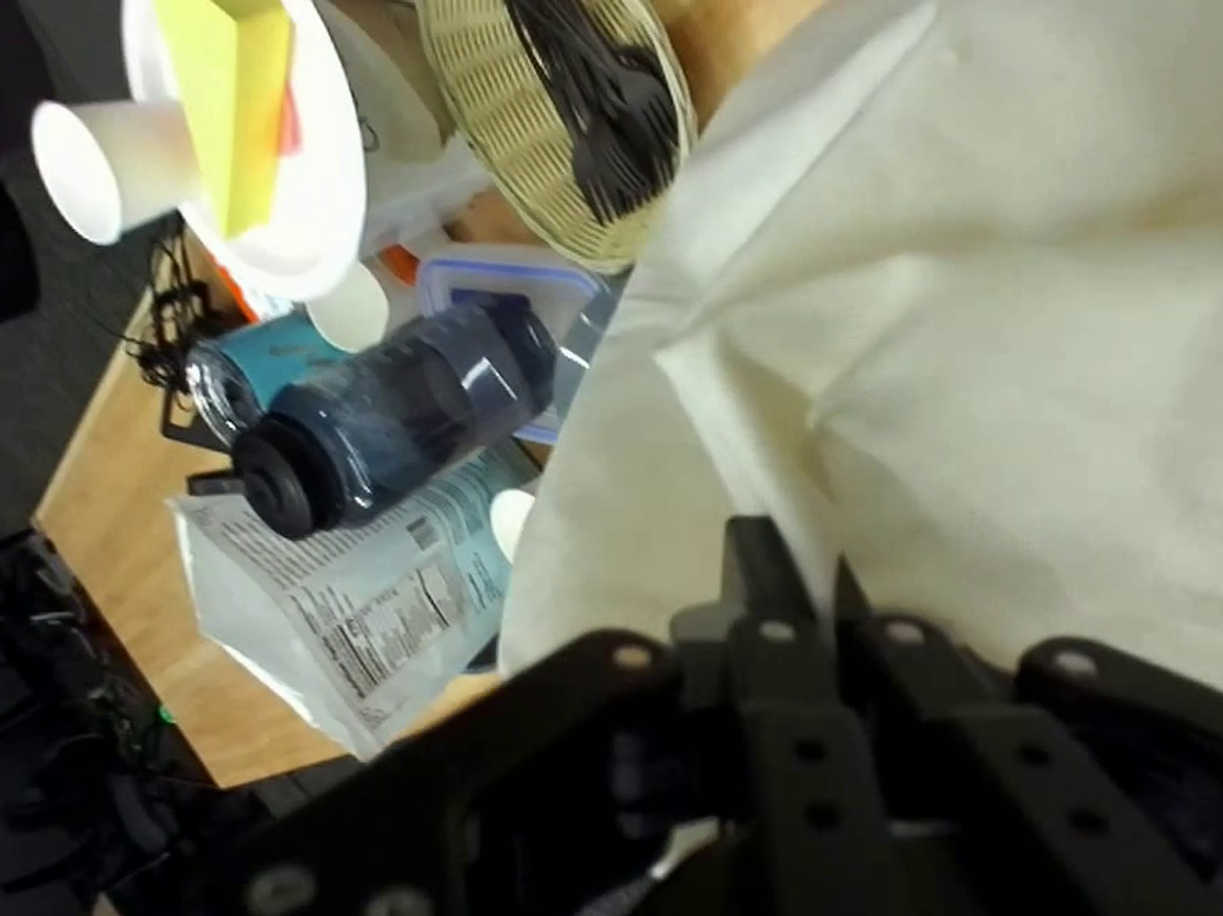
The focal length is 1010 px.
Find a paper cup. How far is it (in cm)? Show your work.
Location: (112, 148)
Opposite edges: (41, 174), (198, 171)
Span in the image = sqrt((198 - 41)^2 + (174 - 171)^2) = 157 px
Physical span: about 9.0 cm
Distance = focal length * physical span / span in the image = 1010 * 9.0 / 157 = 57.9 cm
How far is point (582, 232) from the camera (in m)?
0.642
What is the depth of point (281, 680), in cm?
66.3
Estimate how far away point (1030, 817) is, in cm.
8.7
